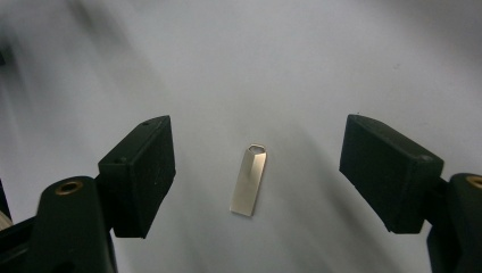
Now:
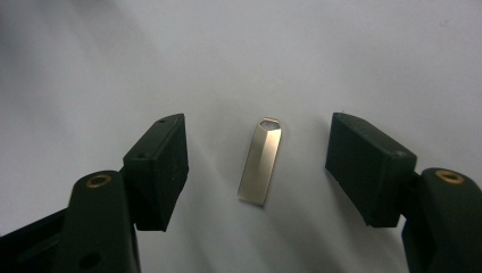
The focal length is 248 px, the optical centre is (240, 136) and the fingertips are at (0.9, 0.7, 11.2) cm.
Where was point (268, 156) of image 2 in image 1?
[255, 175]
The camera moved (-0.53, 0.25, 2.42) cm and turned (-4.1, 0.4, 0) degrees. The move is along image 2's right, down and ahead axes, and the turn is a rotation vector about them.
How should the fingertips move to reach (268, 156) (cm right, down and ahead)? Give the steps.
In image 1: (255, 175)
Lens distortion: small
Without the rotation = (255, 175) rotated by (4.1, -0.4, 0) degrees = (253, 157)
Disparity in x = 253 - 268 = -15 px
Pixels from centre = 253 - 240 = 13 px
Depth = (focal length * move right - pixels from centre * move ahead) / disparity = (248 * (-0.53) - 13 * 2.42) / (-15) = (-131.44 - 31.46) / (-15) = -162.9 / (-15) = 10.9 cm
Right of the camera = (x - centre x) * depth / focal length = (268 - 240) * 10.9 / 248 = 1.2 cm
Down from the camera = (y - centre y) * depth / focal length = (156 - 136) * 10.9 / 248 = 0.9 cm
Offset = (right, down, depth) - fingertips = (1.2, 0.9, 10.9) - (0.9, 0.7, 11.2) = (0.3, 0.2, -0.3) cm
Between the fingers? yes
